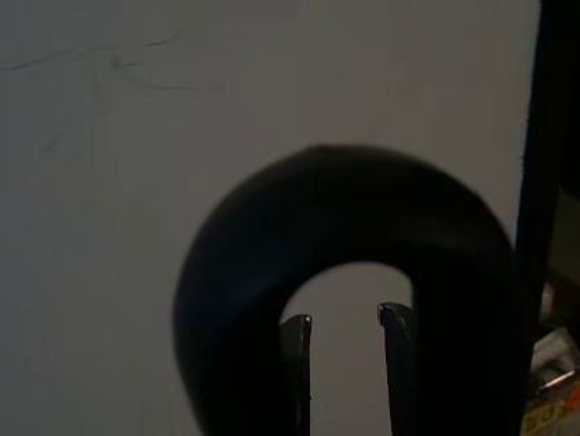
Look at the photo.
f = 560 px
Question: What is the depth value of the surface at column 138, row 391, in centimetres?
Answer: Somewhere near 37.1 centimetres.

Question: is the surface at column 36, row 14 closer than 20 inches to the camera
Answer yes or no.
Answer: yes

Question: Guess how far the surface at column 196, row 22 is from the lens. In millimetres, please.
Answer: The camera is 274 millimetres from the surface at column 196, row 22.

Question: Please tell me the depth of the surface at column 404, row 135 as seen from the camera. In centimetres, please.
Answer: It's about 34.5 centimetres away.

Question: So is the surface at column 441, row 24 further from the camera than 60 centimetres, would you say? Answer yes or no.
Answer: no

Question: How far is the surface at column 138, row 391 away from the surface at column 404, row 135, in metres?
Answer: It's about 0.241 metres.

